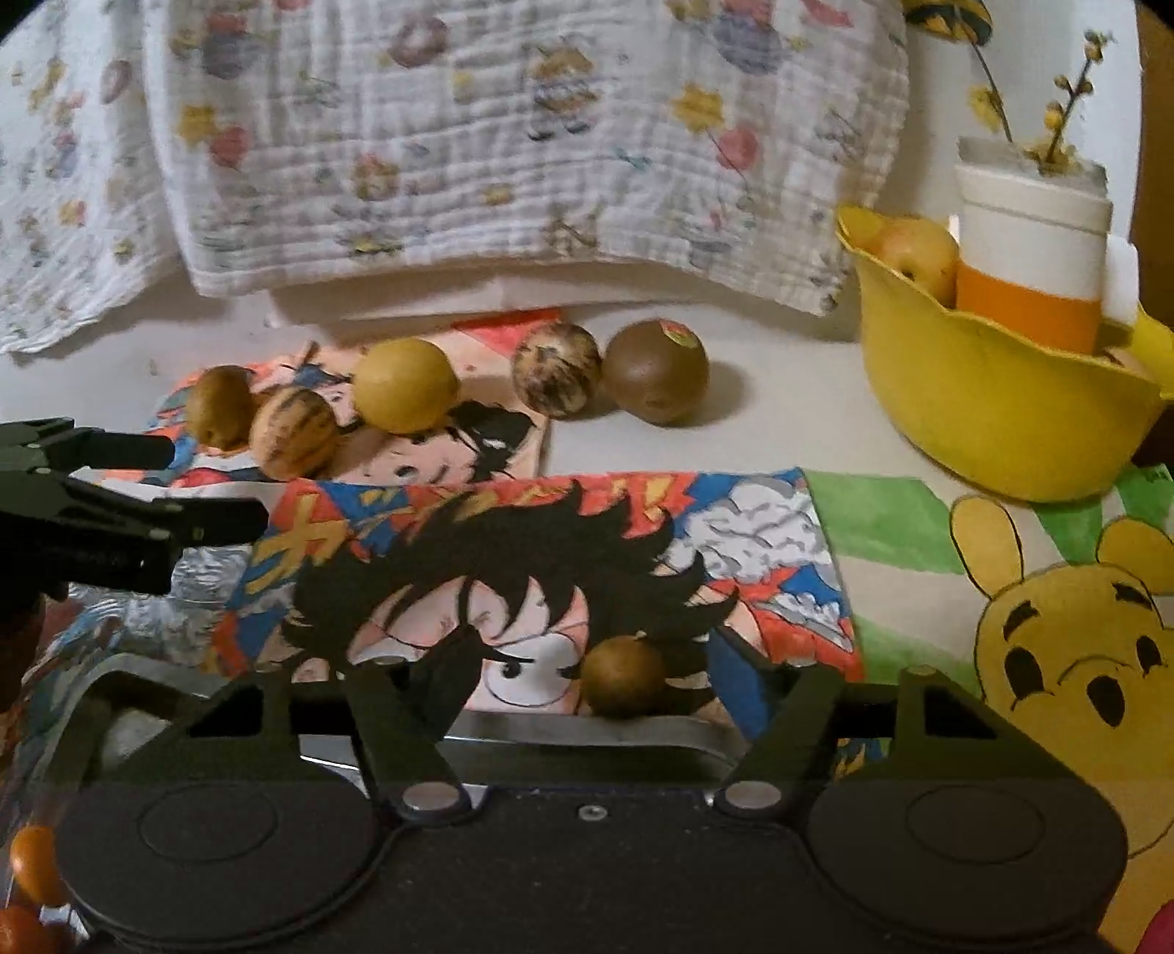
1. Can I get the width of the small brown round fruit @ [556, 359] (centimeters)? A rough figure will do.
5 centimeters.
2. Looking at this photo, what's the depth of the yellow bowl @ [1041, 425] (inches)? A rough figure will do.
7 inches.
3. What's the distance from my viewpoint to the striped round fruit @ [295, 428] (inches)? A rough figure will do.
10 inches.
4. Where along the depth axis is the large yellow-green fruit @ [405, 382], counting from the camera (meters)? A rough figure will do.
0.28 meters.
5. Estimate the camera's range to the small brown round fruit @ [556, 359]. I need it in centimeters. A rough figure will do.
27 centimeters.
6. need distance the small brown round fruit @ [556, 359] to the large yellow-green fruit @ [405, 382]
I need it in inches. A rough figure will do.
3 inches.
